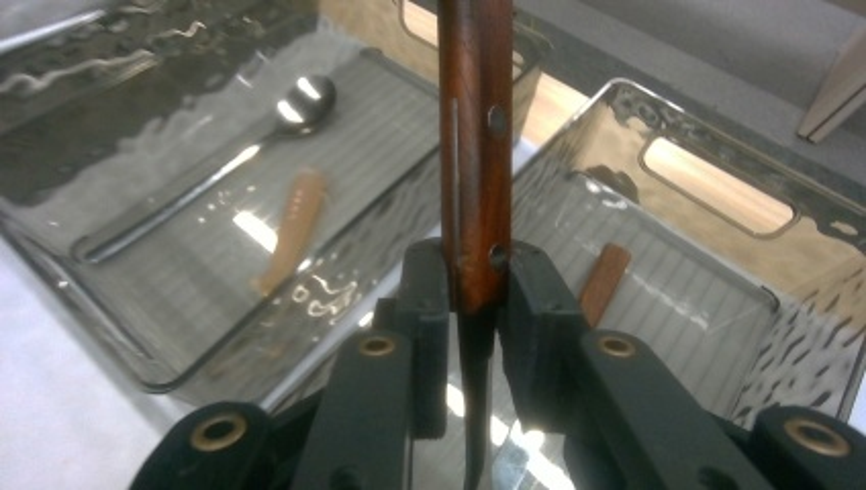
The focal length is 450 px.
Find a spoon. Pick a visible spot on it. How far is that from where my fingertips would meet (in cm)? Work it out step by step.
Where the fingertips would meet: pixel (467, 271), depth: about 11.2 cm
Spoon: pixel (305, 107), depth: about 29.4 cm
Forward = object depth - fingertip depth = 29.4 - 11.2 = 18.2 cm
Right of the fingertips: about -9.3 cm
Down from the fingertips: about -9.9 cm
Total distance = sqrt(forward^2 + right^2 + down^2) = sqrt(18.2^2 + (-9.3)^2 + (-9.9)^2) = 22.7 cm
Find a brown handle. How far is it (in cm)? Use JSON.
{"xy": [472, 21], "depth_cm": 7.8}
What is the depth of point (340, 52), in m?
0.34
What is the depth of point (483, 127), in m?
0.08
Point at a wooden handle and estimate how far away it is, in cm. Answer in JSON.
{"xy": [305, 199], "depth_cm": 25.9}
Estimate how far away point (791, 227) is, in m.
0.23
